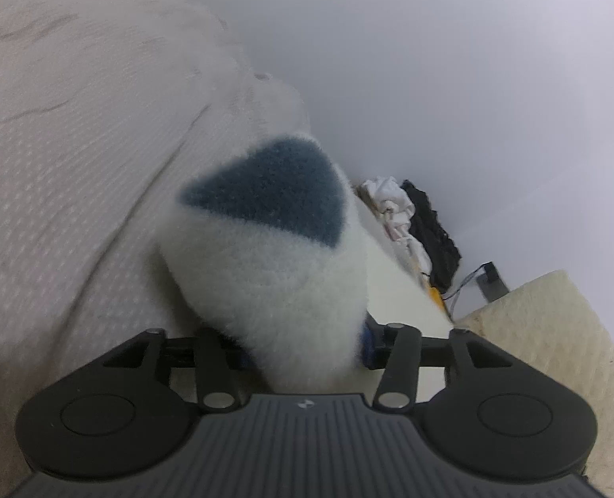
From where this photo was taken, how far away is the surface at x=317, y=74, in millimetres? 862 mm.
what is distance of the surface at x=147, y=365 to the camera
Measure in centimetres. It's 7.2 cm away.
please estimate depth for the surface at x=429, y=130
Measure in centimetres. Roughly 94.9 cm from the viewpoint.
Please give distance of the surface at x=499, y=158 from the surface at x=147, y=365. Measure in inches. My estimate is 51.2 in.
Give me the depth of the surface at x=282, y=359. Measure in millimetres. Somewhere near 98 mm.
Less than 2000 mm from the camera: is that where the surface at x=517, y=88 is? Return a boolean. True
